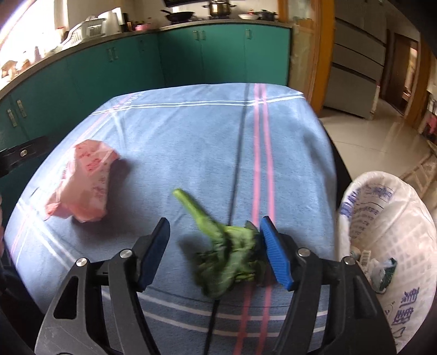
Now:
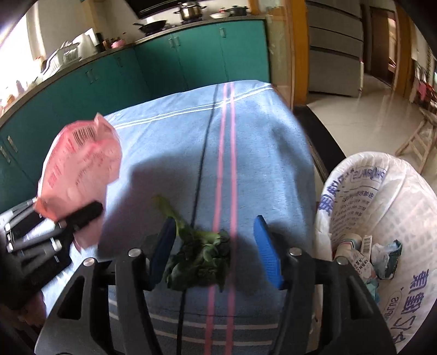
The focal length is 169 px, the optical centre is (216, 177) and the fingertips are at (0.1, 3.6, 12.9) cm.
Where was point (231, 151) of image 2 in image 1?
[266, 149]
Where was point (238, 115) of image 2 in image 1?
[271, 116]
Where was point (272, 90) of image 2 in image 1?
[304, 99]
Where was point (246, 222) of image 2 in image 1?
[283, 216]
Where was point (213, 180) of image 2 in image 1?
[251, 172]
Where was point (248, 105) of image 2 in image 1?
[280, 109]
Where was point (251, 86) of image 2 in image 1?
[284, 91]
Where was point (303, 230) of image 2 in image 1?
[331, 229]
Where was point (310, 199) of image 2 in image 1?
[334, 204]
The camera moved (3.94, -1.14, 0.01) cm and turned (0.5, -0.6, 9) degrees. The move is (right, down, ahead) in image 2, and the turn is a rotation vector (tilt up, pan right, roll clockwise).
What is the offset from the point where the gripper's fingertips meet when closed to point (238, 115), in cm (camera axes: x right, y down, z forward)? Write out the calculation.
Match in image 1: (271, 116)
Lens distortion: too large to triangulate
Depth ≈ 24.1 cm
Right of the camera ≈ 3.3 cm
Down from the camera ≈ -9.3 cm
Offset = (right, down, depth) − fingertips = (3.3, -9.3, 24.1) − (0.1, 3.6, 12.9) = (3.2, -12.9, 11.2) cm
Between the fingers? no
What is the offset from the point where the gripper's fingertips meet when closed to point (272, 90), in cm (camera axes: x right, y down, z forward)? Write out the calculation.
Match in image 1: (304, 99)
Lens distortion: too large to triangulate
Depth ≈ 23.5 cm
Right of the camera ≈ 9.0 cm
Down from the camera ≈ -13.9 cm
Offset = (right, down, depth) − fingertips = (9.0, -13.9, 23.5) − (0.1, 3.6, 12.9) = (8.9, -17.5, 10.6) cm
Between the fingers? no
